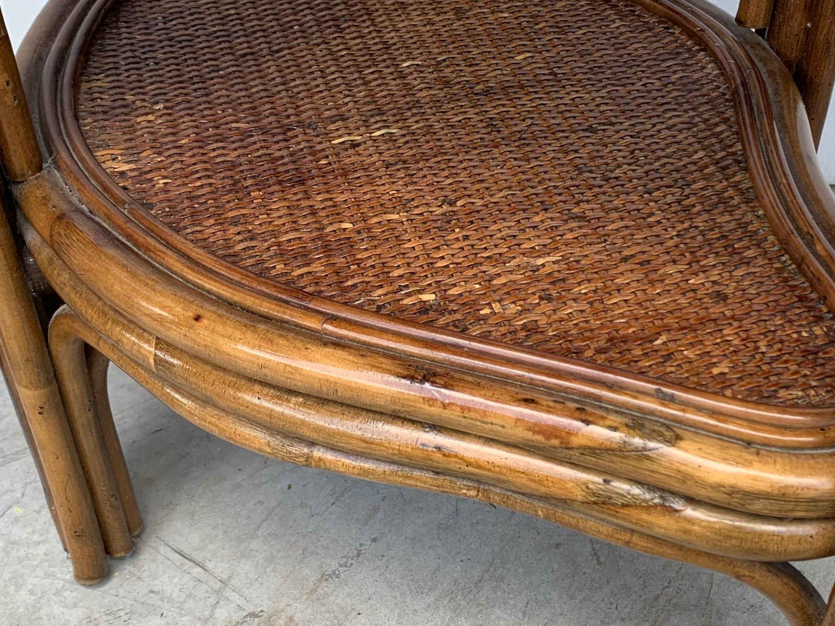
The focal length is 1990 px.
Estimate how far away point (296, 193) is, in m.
0.99
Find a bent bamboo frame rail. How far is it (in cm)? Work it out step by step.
Position in the image: (282, 443)
Endpoints: (55, 327), (823, 609)
Apparent span = √((823 − 55)² + (609 − 327)²) = 818 px
True span ≈ 38.0 cm
Distance from the camera = focal length × true span / apparent span = 1990 × 38.0 / 818 = 92.4 cm
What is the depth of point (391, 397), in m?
0.89
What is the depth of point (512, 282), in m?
0.94
